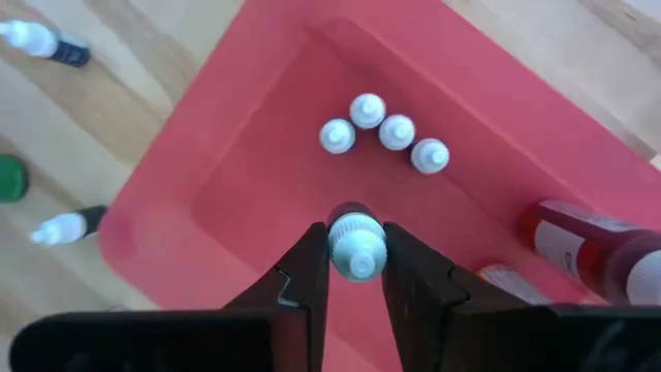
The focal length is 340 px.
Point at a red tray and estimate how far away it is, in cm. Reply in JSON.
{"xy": [259, 135], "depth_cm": 21.5}
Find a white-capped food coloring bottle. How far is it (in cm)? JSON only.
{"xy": [356, 246], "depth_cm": 9.1}
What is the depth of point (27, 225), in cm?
24.2
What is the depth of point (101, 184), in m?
0.231
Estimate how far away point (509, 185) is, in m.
0.204
